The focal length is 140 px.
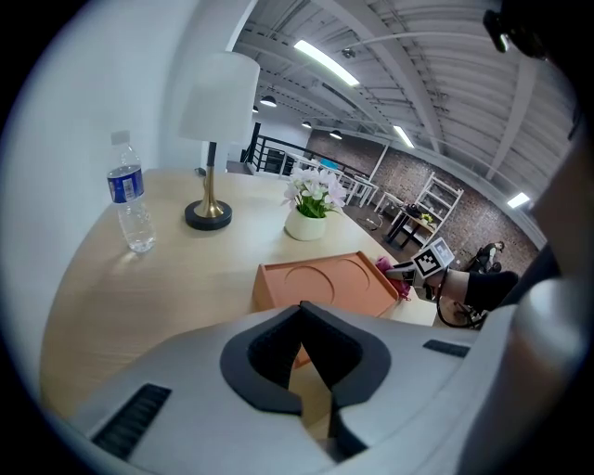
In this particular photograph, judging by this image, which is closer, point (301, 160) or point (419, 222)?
point (419, 222)

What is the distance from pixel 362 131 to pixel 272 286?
21.429 ft

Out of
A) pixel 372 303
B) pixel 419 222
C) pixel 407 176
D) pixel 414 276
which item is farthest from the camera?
pixel 407 176

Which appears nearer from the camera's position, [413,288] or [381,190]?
[413,288]

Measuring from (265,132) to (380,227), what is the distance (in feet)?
17.57

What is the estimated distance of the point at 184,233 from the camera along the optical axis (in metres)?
0.28

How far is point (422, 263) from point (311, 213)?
31.7 cm

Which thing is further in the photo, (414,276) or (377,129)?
(377,129)

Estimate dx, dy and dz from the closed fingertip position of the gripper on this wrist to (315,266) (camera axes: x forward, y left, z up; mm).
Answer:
(136, -23, -4)

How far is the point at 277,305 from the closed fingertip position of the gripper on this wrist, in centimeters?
7.0

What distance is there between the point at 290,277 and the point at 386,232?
12.303 ft

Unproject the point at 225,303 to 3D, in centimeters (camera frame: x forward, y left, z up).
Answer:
(20.5, 12.0, -11.5)

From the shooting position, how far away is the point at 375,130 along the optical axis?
12.979ft

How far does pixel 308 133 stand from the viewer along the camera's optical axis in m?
5.77

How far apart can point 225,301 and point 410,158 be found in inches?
225.10

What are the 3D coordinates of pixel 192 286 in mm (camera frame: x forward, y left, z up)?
(203, 183, -90)

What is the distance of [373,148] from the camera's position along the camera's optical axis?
435.1 cm

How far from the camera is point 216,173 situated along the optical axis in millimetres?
635

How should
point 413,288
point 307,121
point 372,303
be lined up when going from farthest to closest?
1. point 307,121
2. point 413,288
3. point 372,303

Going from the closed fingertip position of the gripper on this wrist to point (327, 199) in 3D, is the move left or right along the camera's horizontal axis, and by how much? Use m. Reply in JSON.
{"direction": "right", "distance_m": 0.062}

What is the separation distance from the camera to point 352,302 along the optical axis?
8.12 inches

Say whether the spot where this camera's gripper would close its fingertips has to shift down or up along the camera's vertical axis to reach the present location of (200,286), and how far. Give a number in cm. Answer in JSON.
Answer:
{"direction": "down", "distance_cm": 3.7}

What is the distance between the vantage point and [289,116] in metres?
4.77

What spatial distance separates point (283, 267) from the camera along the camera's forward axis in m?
0.22

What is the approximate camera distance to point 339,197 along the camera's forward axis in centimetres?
34.1

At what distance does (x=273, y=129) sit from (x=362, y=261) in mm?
6344

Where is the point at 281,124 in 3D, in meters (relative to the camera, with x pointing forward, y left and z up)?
(4.877, 0.664, 4.537)
